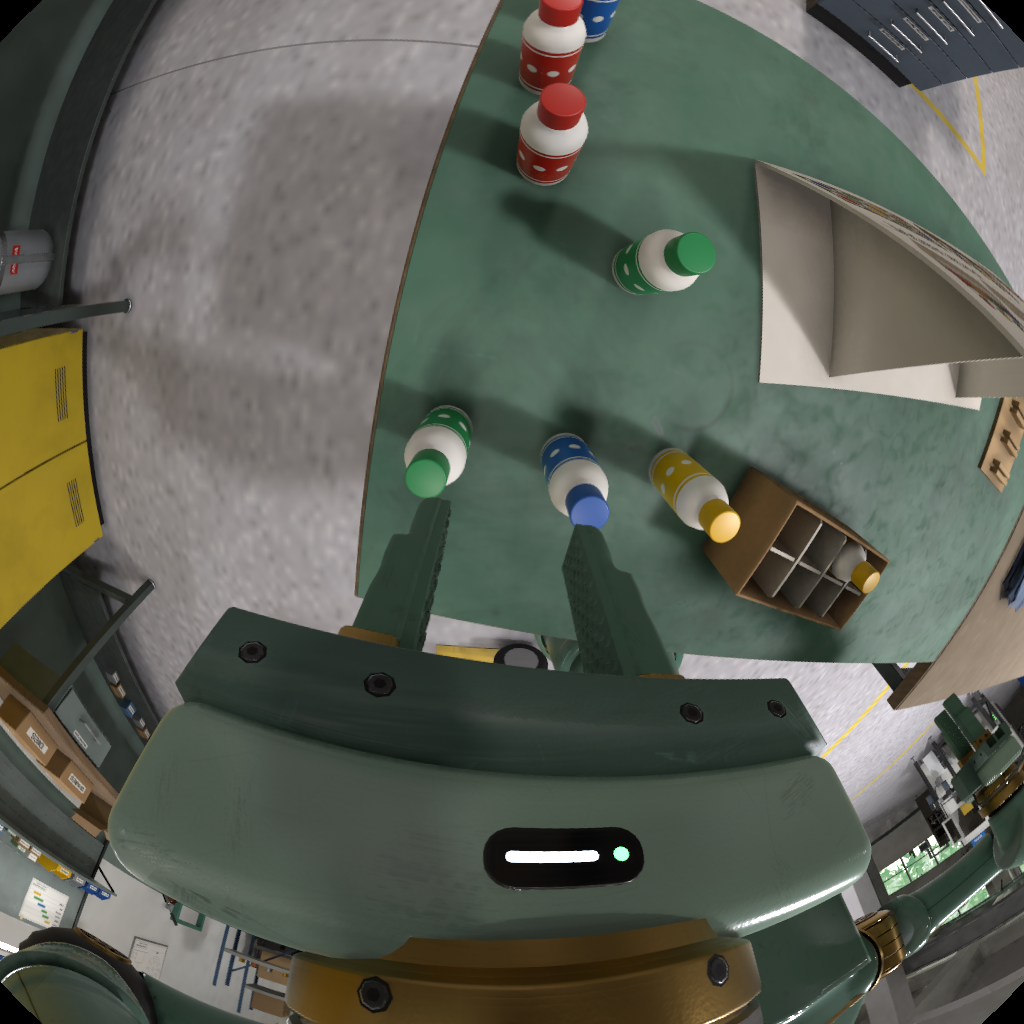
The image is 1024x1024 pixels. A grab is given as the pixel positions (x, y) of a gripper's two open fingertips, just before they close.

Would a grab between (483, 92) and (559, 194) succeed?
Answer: No

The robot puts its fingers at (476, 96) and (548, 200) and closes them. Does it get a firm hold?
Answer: No

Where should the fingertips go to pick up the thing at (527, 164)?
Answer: [[515, 78], [593, 178]]

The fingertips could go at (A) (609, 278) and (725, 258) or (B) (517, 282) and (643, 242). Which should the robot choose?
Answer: A

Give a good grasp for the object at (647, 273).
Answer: [[648, 215], [684, 307]]

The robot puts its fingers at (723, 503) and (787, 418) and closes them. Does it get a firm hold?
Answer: No

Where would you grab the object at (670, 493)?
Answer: [[677, 535], [729, 471]]

